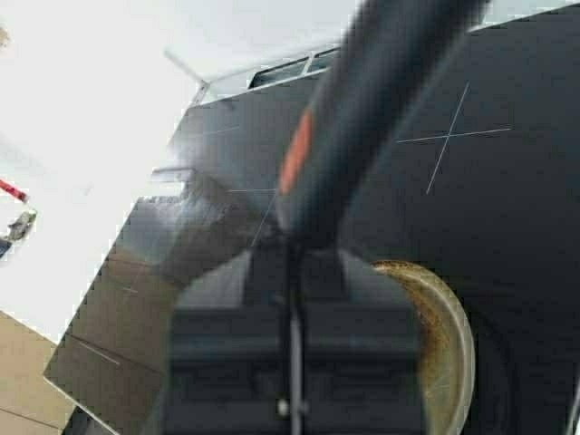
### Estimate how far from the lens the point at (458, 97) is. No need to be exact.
56cm

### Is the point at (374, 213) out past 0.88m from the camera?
no

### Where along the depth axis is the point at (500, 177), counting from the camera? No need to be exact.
48cm

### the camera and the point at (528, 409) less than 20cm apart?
no

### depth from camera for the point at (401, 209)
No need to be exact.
54cm

